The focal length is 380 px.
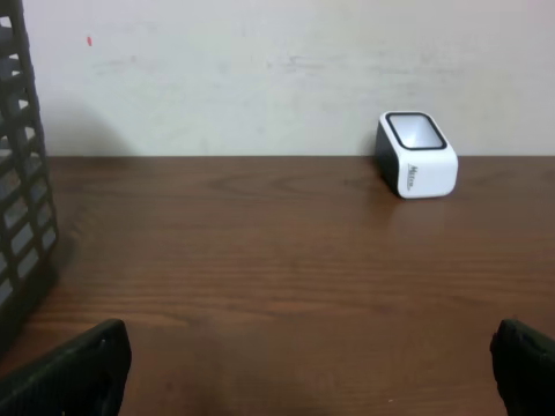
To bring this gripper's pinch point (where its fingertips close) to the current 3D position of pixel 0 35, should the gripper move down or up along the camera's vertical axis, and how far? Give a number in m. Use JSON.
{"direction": "up", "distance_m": 0.144}

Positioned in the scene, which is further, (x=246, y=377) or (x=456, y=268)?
(x=456, y=268)

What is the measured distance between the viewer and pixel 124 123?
1.931ft

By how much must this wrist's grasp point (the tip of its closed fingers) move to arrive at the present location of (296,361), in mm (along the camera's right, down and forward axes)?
(8, 85, 194)

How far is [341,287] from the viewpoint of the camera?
359 mm

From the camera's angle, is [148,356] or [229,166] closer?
[148,356]

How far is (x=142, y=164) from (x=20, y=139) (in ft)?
1.011

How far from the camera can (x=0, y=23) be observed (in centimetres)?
25.5

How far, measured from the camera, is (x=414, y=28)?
53.7cm

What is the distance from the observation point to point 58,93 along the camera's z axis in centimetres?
56.2

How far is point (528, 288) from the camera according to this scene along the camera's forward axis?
35.4 cm

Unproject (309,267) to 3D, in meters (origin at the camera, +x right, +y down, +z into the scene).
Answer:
(0.033, 0.061, 0.385)

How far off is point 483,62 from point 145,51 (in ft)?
1.677

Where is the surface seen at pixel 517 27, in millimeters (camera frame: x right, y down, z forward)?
(367, -278, 542)

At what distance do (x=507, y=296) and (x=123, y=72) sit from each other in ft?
1.841

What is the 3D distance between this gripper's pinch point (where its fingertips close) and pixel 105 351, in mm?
46

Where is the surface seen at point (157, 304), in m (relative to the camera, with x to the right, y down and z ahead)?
(-0.105, 0.085, 0.341)

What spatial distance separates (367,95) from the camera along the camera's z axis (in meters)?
0.584

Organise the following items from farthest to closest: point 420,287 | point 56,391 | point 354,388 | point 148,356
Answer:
1. point 420,287
2. point 148,356
3. point 354,388
4. point 56,391

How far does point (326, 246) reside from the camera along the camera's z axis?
41.4cm

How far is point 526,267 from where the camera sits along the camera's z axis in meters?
0.382

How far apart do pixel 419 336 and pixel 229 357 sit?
0.157 m

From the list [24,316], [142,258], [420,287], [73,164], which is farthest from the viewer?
[73,164]

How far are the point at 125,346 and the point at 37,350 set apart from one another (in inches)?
10.13

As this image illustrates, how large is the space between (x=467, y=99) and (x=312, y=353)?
0.509 metres

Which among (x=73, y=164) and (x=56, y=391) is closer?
(x=56, y=391)

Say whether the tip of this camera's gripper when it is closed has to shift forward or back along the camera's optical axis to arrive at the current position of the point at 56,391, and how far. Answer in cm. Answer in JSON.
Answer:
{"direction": "back", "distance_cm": 2.2}
